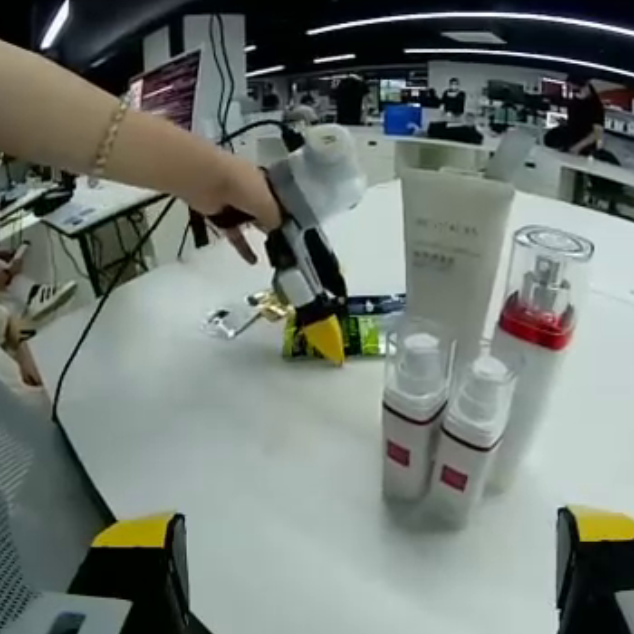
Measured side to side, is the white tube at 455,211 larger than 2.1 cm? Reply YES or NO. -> YES
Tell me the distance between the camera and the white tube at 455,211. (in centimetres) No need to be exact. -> 18 cm
